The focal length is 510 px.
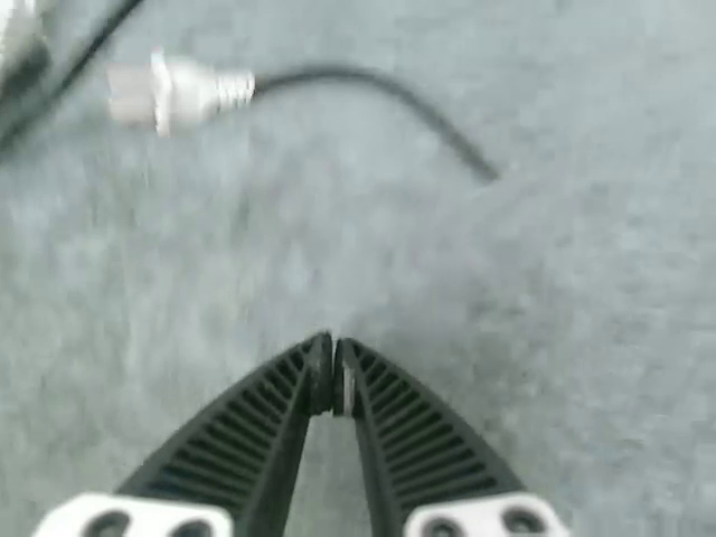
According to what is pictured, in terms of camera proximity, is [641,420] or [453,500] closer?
[453,500]

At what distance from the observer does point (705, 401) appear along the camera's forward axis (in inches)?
8.71

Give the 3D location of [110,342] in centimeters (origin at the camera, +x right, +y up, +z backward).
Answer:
(-8.3, -2.7, -17.5)

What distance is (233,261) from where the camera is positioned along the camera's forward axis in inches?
7.69

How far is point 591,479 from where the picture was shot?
197mm

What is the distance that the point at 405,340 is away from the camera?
7.87 inches

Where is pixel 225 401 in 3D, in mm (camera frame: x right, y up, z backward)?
(-25, -27, -101)

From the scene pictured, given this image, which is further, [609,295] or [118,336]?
[609,295]

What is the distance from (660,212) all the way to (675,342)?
6.7cm

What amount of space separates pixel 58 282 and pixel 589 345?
21.0 centimetres

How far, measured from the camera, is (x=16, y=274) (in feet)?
0.580

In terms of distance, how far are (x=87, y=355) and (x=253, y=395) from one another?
0.097 meters

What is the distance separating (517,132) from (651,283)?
0.312ft

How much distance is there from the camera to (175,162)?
204 mm

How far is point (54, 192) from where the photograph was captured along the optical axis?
18.9cm

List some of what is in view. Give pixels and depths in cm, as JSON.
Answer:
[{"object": "plug", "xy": [180, 91], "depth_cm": 21.6}]

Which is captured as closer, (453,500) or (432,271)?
(453,500)

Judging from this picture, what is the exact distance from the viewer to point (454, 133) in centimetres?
24.3
